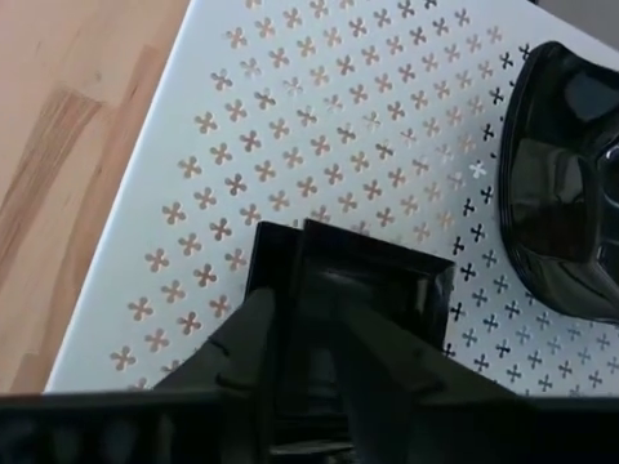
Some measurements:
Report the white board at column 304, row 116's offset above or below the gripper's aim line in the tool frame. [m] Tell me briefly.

It's 0.04 meters up.

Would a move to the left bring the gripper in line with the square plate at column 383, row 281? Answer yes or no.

No.

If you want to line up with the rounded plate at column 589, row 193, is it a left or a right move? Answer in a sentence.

With the gripper as reference, the rounded plate at column 589, row 193 sits to the right.

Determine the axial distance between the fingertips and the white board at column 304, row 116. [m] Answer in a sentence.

The along-axis distance from the fingertips to the white board at column 304, row 116 works out to 0.06 meters.

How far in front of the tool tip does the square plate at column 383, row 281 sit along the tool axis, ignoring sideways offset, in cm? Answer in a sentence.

The forward distance from the fingertips along the gripper's pointing direction to the square plate at column 383, row 281 is 2 centimeters.

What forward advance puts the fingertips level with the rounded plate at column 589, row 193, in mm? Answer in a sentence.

Looking down the gripper's axis, the fingertips are behind the rounded plate at column 589, row 193 by 40 millimeters.

